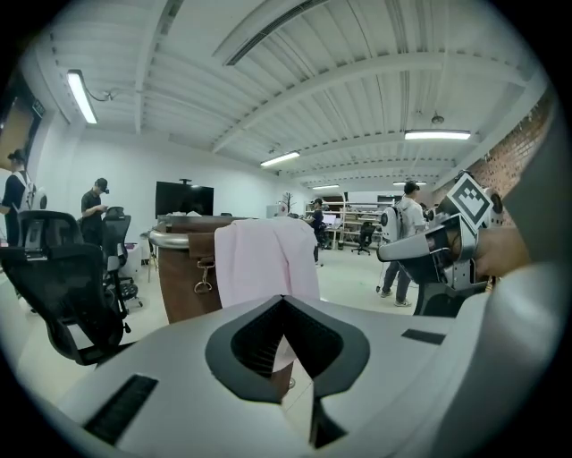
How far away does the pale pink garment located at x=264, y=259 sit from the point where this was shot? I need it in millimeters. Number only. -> 239
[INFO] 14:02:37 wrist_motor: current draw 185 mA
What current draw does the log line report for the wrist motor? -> The log line reports a current draw of 185 mA.
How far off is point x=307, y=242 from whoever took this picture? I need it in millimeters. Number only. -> 294
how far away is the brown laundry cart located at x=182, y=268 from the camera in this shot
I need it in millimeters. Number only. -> 199
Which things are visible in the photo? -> The photo shows a pink cloth draped over a brown container with a metal rim, black office chairs, a dark screen, several people, ceiling lights and robotic equipment.
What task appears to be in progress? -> Apparently handling a pink cloth.
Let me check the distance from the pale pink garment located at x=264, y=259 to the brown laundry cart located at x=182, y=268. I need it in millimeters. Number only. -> 148
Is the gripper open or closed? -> Partly open.
